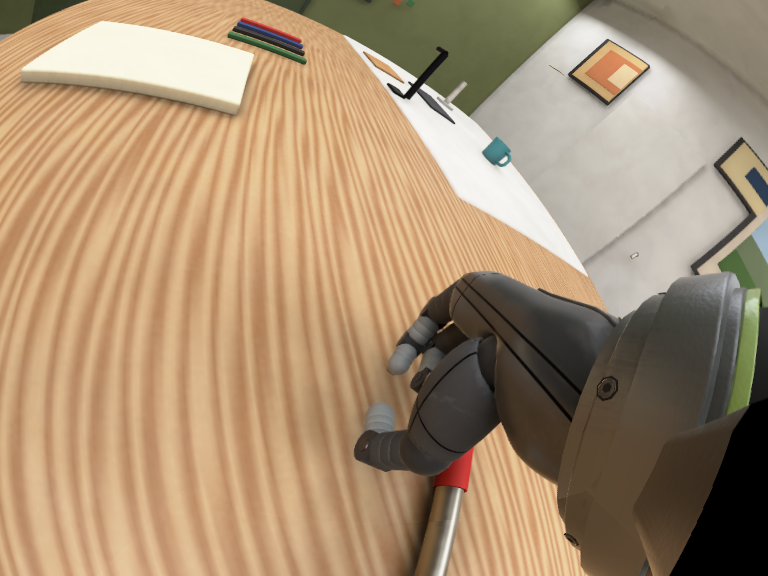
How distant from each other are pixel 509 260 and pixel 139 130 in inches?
18.49

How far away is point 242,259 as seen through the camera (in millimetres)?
154

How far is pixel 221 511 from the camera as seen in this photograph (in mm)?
82

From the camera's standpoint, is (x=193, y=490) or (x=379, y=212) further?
(x=379, y=212)

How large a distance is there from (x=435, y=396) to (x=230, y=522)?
97 millimetres

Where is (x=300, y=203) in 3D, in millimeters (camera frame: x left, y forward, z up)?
(61, 209, 62)

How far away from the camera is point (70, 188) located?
95 mm

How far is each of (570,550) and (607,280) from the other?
223.2 centimetres

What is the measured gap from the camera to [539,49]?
219.8 centimetres

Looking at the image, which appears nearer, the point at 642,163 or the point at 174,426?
the point at 174,426

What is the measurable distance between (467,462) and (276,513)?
105 millimetres

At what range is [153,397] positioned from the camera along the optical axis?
0.090 m

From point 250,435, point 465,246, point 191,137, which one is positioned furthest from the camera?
point 465,246

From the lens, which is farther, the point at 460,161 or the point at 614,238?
the point at 614,238

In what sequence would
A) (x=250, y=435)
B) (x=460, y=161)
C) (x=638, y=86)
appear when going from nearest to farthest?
(x=250, y=435) < (x=460, y=161) < (x=638, y=86)

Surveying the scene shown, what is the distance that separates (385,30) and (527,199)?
7.244 feet

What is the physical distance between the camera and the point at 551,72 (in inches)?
83.79

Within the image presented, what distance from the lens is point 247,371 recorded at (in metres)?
0.124

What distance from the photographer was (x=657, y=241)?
1.498 meters

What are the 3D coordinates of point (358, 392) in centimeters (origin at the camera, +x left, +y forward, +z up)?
(1.4, 15.5, -5.6)

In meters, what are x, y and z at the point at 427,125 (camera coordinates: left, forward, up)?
(-0.098, 0.603, 0.366)

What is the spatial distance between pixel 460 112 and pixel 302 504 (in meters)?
1.630

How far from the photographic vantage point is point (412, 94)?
623 mm
